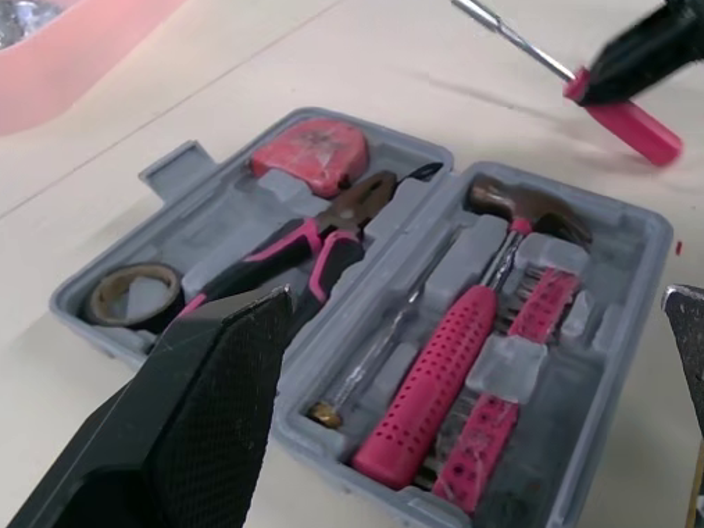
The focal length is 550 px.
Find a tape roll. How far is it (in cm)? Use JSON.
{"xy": [100, 311], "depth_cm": 25.2}
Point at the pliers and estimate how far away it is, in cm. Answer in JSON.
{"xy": [328, 235], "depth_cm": 29.3}
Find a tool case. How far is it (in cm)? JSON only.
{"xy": [221, 210], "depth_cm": 30.3}
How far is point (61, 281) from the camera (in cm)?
27.3
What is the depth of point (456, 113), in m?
0.388
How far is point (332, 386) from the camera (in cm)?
22.8
